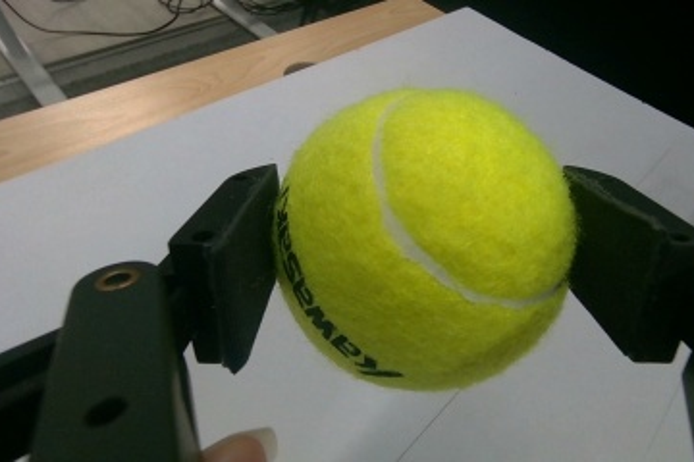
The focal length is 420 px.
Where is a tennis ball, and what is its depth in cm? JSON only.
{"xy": [423, 235], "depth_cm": 7.6}
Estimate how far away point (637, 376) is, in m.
0.25
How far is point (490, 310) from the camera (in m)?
0.08
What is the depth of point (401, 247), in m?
0.08
